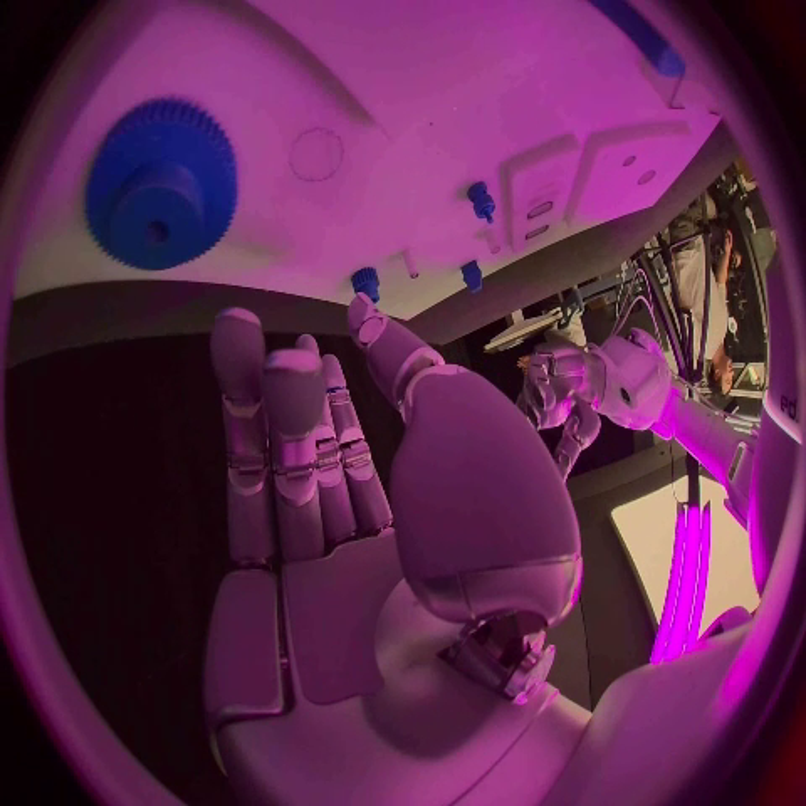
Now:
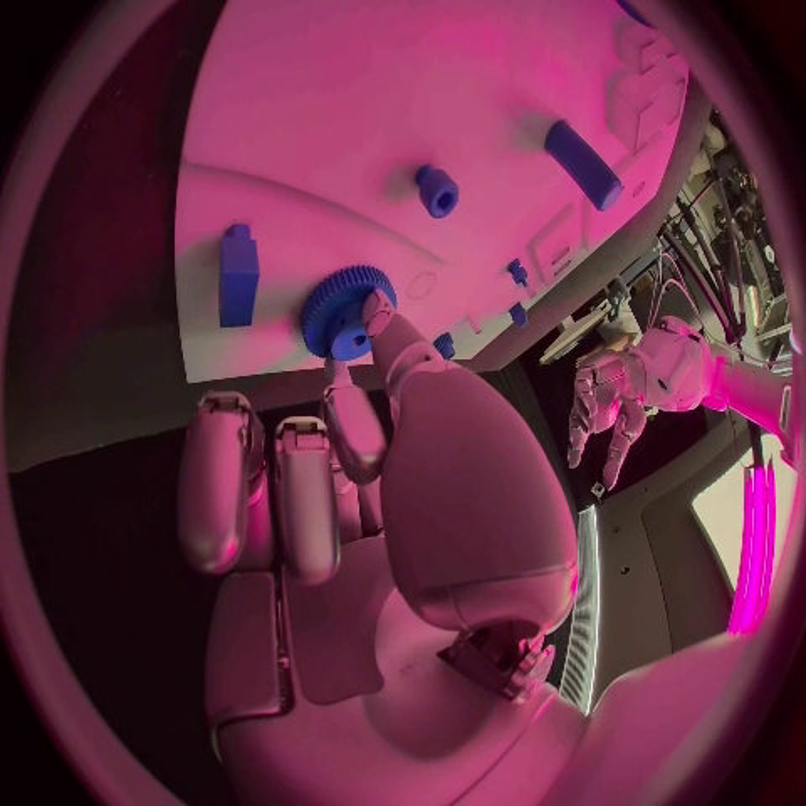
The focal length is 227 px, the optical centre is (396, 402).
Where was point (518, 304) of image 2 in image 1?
[474, 262]
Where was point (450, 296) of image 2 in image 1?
[375, 200]
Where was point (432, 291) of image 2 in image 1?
[340, 176]
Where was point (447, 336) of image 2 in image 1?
[371, 273]
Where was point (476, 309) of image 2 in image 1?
[416, 244]
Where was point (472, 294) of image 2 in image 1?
[411, 213]
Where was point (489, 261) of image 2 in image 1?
[442, 160]
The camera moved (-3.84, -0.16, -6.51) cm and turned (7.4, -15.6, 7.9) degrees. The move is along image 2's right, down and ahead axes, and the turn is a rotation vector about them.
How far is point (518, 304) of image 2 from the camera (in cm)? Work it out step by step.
Same point in image 1: (474, 262)
Lens distortion: too large to triangulate
Depth by eye ≈ 26.5 cm
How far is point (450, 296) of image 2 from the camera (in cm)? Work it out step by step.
Same point in image 1: (375, 200)
Lens distortion: too large to triangulate
Depth by eye ≈ 18.2 cm
